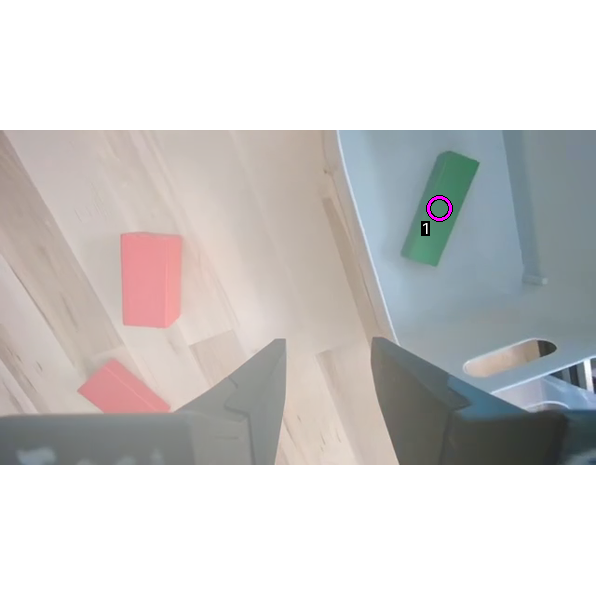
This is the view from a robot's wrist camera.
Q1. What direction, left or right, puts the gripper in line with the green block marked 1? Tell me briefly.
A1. From what I can see, right.

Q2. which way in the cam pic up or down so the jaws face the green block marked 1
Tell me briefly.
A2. Direction: up.

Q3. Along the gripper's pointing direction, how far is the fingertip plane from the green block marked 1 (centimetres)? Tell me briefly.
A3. Approx. 12 cm.

